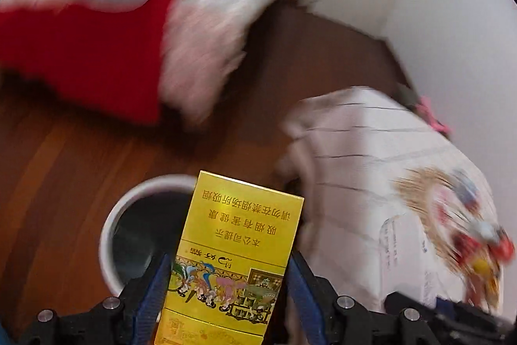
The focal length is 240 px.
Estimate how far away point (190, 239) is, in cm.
11.8
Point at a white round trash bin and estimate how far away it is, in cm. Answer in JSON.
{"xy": [144, 225], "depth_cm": 50.0}
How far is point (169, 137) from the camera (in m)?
0.83
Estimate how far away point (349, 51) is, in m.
1.48
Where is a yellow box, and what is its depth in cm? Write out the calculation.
Position in the image: (239, 232)
Edge pixels: (175, 257), (280, 287)
Size in pixels = √((280 − 175)² + (287 − 257)²) = 109 px
Real size ≈ 5.4 cm
Depth = focal length × real size ÷ size in pixels = 240 × 5.4 ÷ 109 = 11.9 cm
